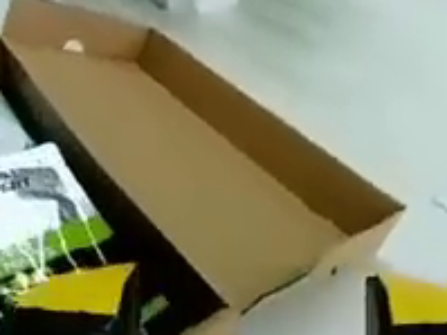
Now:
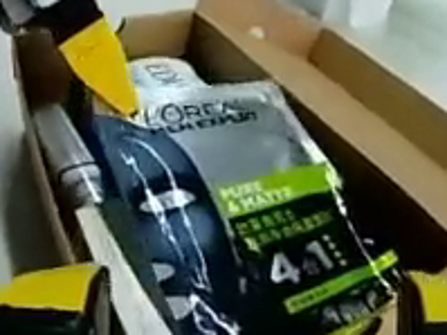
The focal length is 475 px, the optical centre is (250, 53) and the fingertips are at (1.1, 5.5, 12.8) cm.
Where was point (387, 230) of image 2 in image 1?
[157, 276]
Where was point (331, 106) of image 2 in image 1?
[151, 120]
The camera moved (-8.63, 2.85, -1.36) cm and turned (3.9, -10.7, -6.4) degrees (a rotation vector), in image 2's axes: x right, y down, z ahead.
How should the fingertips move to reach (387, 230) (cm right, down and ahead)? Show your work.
Match in image 1: (157, 276)
Lens distortion: too large to triangulate
Depth by eye ≈ 22.3 cm
Right of the camera ≈ 7.0 cm
Down from the camera ≈ 9.0 cm
From the fingertips = (right, down, depth) - fingertips = (7.0, 9.0, 22.3) - (1.1, 5.5, 12.8) = (5.9, 3.5, 9.5) cm
Would the fingertips close on that exact spot? no
